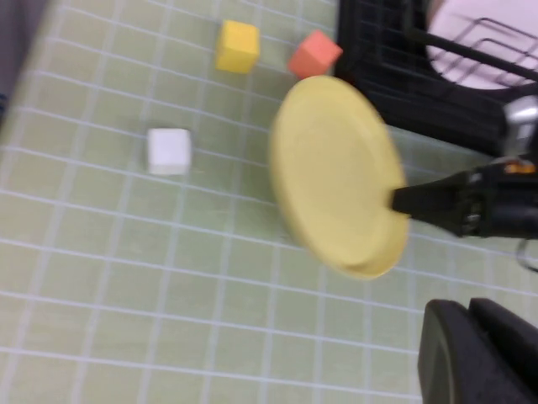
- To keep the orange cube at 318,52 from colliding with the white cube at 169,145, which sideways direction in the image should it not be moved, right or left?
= left
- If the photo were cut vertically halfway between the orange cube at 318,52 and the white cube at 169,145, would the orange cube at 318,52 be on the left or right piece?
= right
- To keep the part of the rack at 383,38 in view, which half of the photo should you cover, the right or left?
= left
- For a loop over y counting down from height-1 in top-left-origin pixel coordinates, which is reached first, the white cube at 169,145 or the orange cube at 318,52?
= the white cube
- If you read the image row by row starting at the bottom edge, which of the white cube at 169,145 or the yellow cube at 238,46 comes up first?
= the white cube
